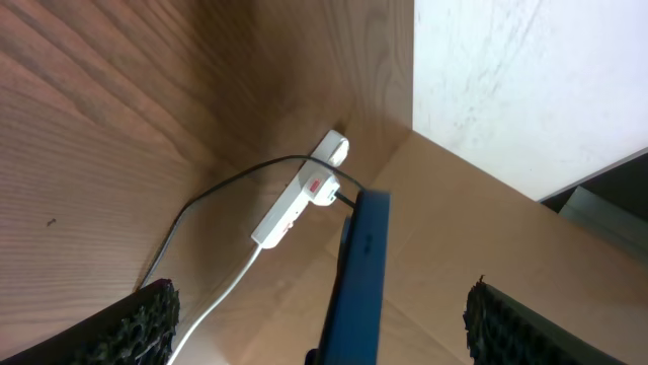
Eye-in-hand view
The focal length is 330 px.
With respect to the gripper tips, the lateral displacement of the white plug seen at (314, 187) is 0.7 inches left.
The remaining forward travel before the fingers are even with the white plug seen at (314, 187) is 13.8 inches.
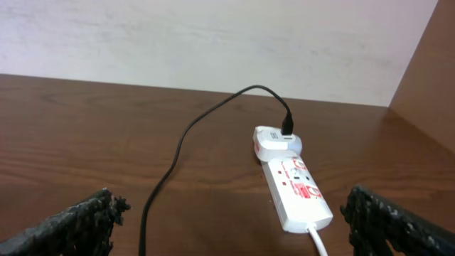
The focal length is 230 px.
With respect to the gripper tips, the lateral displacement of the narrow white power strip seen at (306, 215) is 3.8 inches right.
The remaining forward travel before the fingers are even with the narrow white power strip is 5.3 inches.
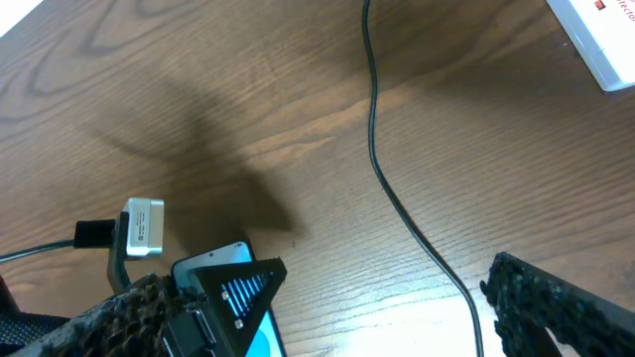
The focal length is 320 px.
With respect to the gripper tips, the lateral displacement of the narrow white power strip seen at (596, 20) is 7.7 inches right.
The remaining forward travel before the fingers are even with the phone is 7.2 inches.
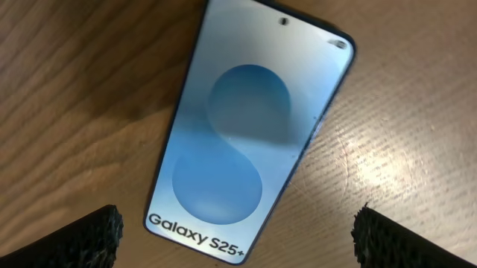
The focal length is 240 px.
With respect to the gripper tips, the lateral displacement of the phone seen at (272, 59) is 0.7 inches right.
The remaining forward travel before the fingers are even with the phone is 2.1 inches.
